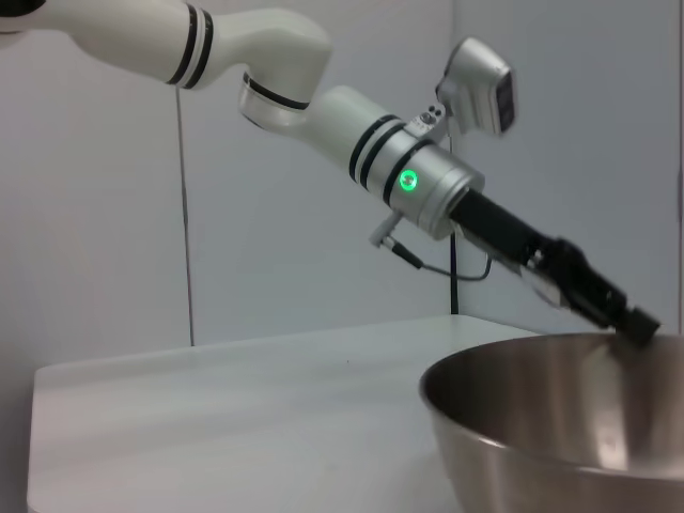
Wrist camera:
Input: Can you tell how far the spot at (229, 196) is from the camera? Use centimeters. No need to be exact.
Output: Close to 84 cm.
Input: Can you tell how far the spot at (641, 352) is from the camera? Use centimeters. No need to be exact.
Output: Close to 41 cm.
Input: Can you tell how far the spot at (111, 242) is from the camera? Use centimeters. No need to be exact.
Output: Close to 79 cm.
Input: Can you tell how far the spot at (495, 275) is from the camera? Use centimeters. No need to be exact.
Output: Close to 94 cm.
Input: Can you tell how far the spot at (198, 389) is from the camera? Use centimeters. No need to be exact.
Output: Close to 65 cm.
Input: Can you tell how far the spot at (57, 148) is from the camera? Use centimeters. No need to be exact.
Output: Close to 75 cm.
